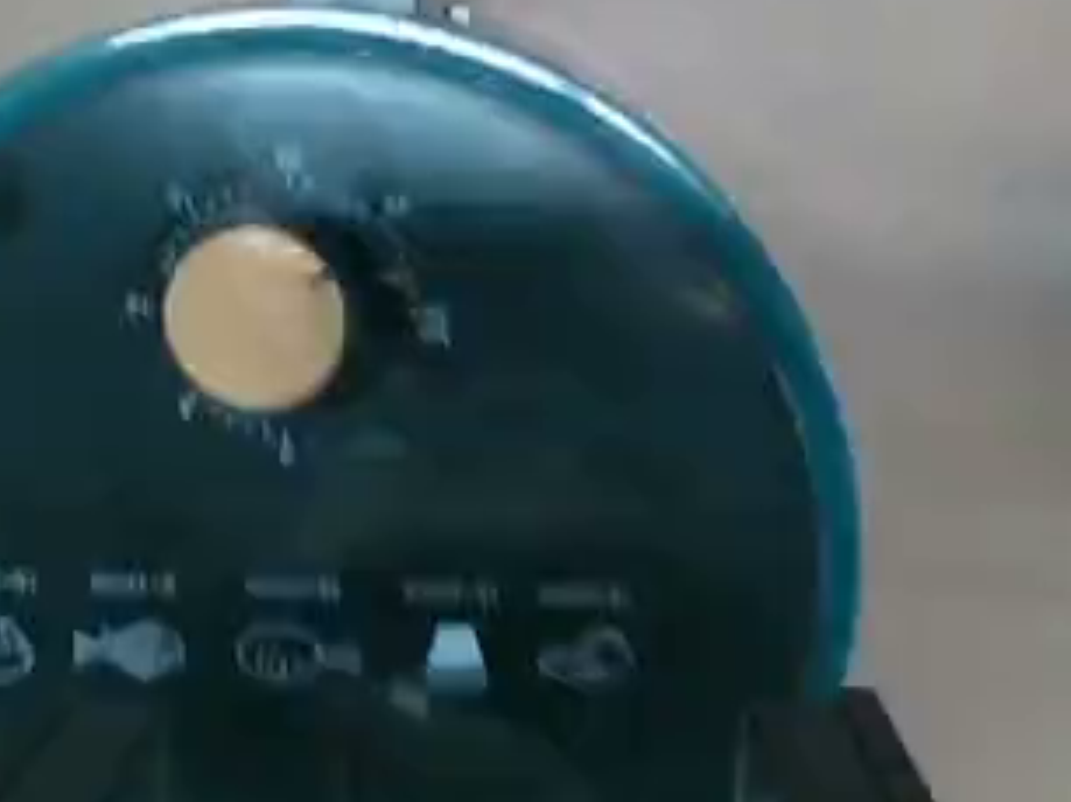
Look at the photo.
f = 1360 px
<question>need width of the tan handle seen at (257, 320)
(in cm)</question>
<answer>About 3.0 cm</answer>
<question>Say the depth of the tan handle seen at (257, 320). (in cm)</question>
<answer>About 22.3 cm</answer>
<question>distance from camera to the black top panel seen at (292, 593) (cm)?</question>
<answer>About 25.0 cm</answer>
